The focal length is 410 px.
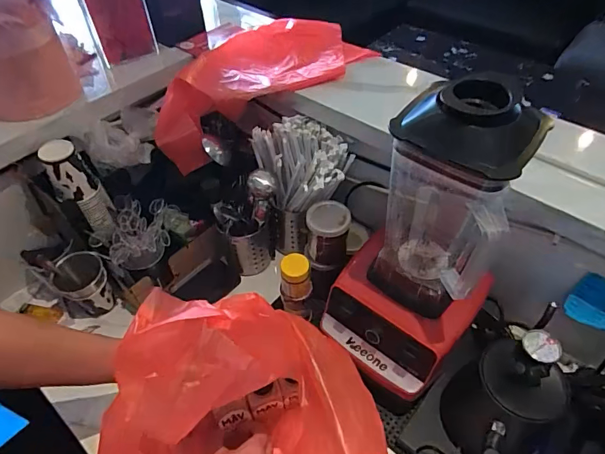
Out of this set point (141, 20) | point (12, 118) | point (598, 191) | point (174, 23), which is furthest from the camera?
point (174, 23)

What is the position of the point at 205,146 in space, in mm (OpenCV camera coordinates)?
(-165, -138, 696)

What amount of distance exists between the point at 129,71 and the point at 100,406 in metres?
0.593

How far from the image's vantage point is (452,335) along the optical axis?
1.774 ft

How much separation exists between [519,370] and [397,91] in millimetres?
467

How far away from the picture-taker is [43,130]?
665 millimetres

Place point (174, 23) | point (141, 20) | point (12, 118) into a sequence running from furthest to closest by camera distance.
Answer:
1. point (174, 23)
2. point (141, 20)
3. point (12, 118)

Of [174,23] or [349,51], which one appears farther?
[174,23]

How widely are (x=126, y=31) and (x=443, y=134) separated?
0.655 m

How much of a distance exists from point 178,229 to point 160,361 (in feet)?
1.433

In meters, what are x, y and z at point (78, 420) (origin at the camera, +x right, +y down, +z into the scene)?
(-0.353, 0.305, 0.645)

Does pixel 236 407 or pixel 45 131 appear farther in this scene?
pixel 45 131

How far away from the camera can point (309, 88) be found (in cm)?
70.4

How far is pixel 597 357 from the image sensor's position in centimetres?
57.2

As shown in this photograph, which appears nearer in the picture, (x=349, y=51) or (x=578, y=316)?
(x=578, y=316)

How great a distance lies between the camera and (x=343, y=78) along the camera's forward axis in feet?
2.322

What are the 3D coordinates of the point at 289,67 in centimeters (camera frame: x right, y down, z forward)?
(-2.4, -28.8, 73.6)

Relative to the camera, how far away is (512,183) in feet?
1.715

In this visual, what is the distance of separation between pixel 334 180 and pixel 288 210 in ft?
0.408

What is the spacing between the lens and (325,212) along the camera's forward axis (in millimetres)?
648

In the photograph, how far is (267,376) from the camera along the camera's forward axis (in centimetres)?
44.3

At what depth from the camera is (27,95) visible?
2.124 ft

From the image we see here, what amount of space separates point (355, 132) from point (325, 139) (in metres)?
0.052
